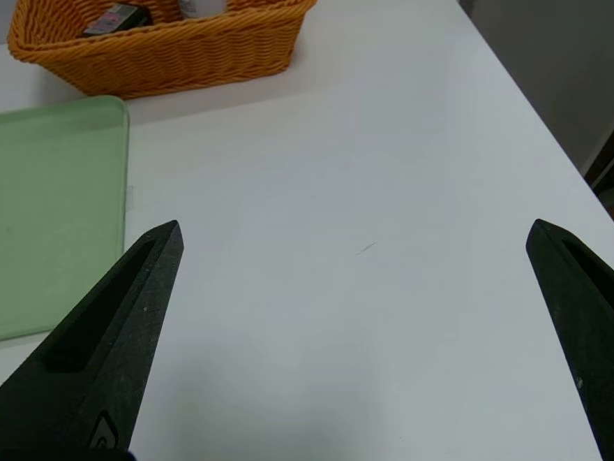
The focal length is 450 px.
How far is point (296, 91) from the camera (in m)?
0.480
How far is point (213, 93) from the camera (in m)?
0.487
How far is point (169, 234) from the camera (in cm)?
11.0
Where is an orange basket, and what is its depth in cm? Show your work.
Position in the image: (164, 48)
Edges: (9, 49), (294, 49)
Size in pixels = 294 - 9 = 285 px
Physical size ≈ 26.2 cm
Depth = focal length × physical size / size in pixels = 450 × 26.2 / 285 = 41.4 cm
